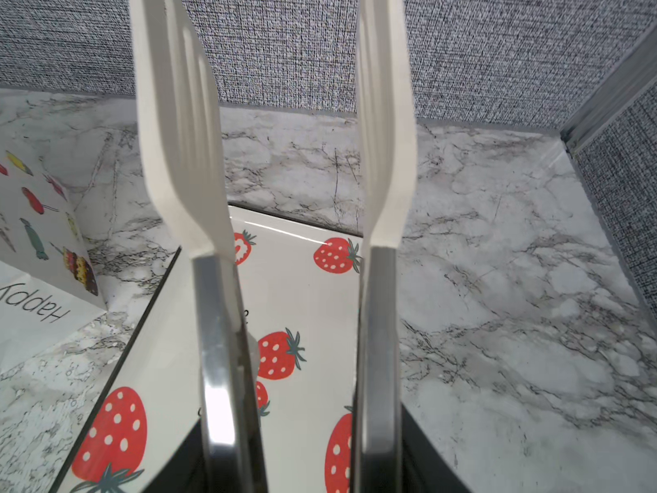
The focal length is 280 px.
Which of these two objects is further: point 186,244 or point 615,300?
point 615,300

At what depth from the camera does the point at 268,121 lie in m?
0.474

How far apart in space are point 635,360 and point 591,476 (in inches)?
5.48

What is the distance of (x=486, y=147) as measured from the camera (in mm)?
484

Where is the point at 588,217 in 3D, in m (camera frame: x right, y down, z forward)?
(0.377, -0.040, 0.432)

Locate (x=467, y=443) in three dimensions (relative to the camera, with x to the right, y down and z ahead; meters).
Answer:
(0.136, 0.182, 0.290)

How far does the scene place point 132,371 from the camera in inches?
10.99

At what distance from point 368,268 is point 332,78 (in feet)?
1.646

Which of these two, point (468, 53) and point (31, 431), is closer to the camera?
point (31, 431)

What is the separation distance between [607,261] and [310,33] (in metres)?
0.523

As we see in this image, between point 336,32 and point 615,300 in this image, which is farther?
point 336,32

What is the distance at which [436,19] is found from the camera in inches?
16.02

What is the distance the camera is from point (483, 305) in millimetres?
356

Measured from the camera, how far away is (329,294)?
341 millimetres

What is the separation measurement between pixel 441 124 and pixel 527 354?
0.361 m

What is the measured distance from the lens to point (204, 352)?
0.063 meters

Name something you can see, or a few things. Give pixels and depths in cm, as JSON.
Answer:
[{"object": "strawberry-printed tray", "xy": [302, 289], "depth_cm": 34.0}]

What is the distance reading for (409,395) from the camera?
11.98 inches
